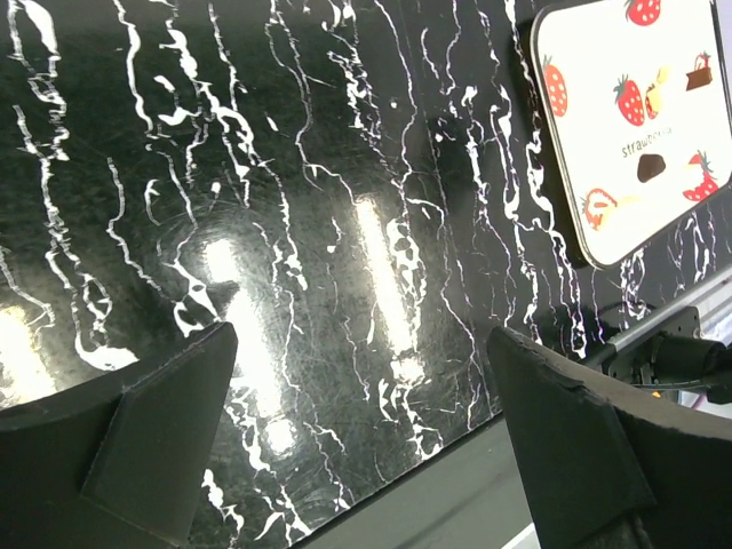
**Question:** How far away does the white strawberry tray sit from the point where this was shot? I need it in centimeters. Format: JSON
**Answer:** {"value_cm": 50.1}

